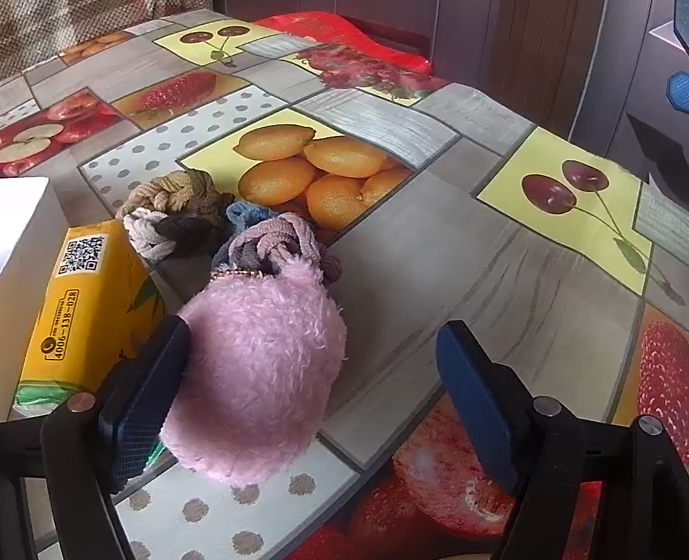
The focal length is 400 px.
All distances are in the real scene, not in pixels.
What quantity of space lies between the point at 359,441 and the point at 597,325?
0.415 ft

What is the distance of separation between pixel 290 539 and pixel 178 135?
0.252 metres

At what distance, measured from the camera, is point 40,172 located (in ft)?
0.699

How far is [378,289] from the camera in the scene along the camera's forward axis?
0.177m

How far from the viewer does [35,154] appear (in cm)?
22.6

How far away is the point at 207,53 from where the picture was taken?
0.350 meters

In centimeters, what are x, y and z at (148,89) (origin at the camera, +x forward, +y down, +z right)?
(29.5, -16.7, -17.5)

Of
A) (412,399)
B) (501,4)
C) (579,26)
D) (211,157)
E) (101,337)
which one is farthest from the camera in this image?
(501,4)

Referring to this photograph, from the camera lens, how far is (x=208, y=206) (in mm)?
182

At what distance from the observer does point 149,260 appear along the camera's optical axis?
0.578ft

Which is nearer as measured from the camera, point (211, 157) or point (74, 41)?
point (211, 157)

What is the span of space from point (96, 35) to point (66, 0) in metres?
0.082

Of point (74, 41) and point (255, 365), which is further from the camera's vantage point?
point (74, 41)

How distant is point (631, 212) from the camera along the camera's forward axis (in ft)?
0.713

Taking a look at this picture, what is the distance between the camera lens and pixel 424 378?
0.490ft

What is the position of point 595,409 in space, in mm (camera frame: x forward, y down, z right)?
(139, 58, 107)

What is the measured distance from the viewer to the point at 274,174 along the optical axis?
22.4 cm

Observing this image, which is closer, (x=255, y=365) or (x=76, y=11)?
(x=255, y=365)

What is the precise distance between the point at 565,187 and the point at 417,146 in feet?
0.347

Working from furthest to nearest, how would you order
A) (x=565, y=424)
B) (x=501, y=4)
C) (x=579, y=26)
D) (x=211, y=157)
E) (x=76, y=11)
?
(x=76, y=11)
(x=501, y=4)
(x=579, y=26)
(x=211, y=157)
(x=565, y=424)

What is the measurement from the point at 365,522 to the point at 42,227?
0.594 feet

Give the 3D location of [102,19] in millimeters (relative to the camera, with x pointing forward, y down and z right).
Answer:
(424, -388, -368)

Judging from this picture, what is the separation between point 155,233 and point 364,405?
4.58 inches
